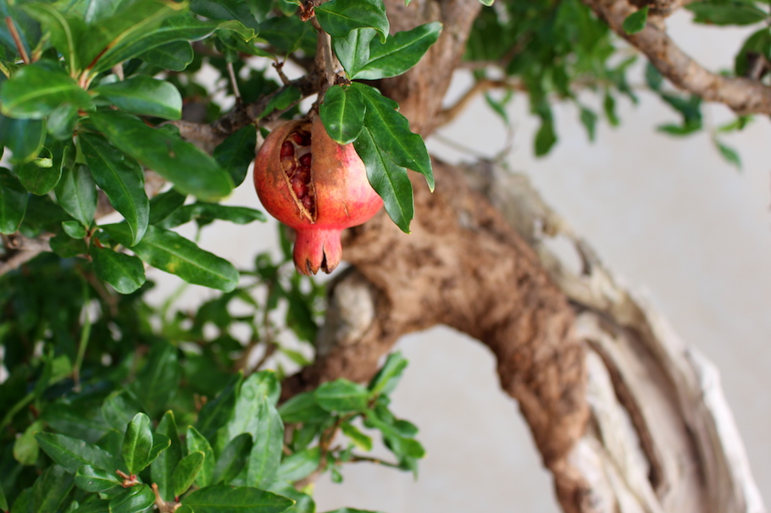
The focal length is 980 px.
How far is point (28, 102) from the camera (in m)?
0.30
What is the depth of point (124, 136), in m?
0.32
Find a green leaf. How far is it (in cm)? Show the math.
Location: (165, 155)
Edge pixels: (94, 113), (230, 190)
Size in pixels = √((230 - 94)² + (190 - 113)²) = 156 px
Actual size ≈ 4.9 cm
Distance from the camera = focal length × actual size / size in pixels = 980 × 4.9 / 156 = 30.8 cm
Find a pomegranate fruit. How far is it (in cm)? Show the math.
Location: (313, 190)
Edge pixels: (290, 121), (337, 263)
Size in pixels = √((337 - 290)² + (263 - 121)²) = 150 px
Actual size ≈ 6.1 cm
Distance from the camera = focal length × actual size / size in pixels = 980 × 6.1 / 150 = 39.9 cm
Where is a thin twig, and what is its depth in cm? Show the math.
Location: (17, 40)
Edge pixels: (7, 16), (28, 63)
Size in pixels = √((28 - 7)² + (63 - 16)²) = 51 px
Actual size ≈ 1.7 cm
Distance from the camera = focal length × actual size / size in pixels = 980 × 1.7 / 51 = 32.7 cm
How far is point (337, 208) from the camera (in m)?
0.39
